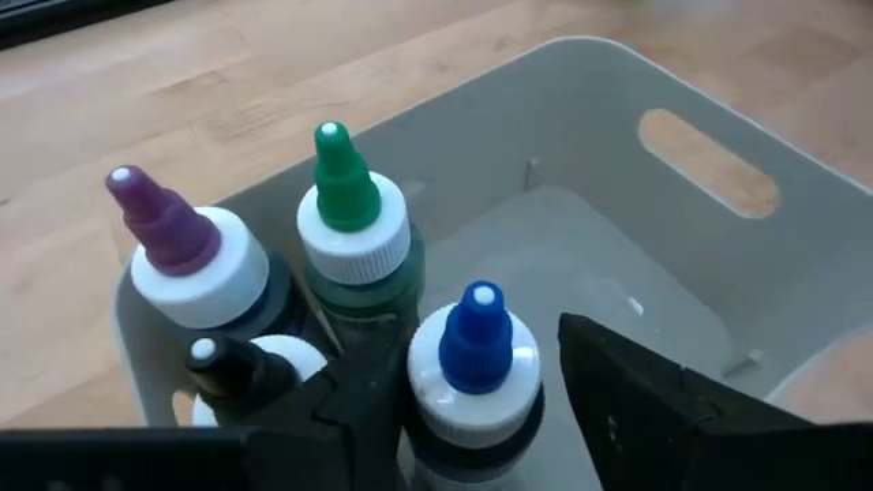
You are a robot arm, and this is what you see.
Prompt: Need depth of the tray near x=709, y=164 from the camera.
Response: About 0.248 m.

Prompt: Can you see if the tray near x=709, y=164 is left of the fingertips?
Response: Nope.

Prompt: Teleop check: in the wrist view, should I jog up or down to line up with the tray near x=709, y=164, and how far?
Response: 0.017 m up.

